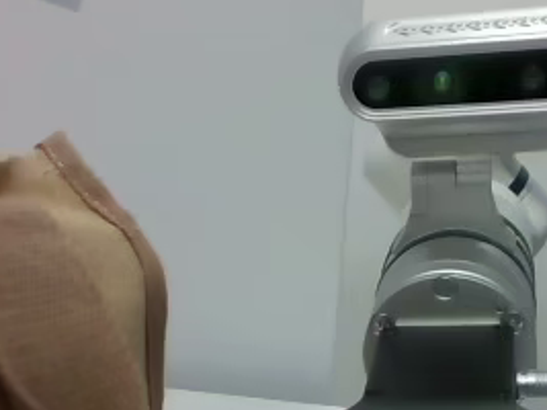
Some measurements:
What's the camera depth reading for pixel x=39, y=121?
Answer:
88.9 centimeters
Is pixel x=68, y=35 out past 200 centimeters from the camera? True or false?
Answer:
False
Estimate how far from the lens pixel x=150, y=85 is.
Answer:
88.0 centimeters
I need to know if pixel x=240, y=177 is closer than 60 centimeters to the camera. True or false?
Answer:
False
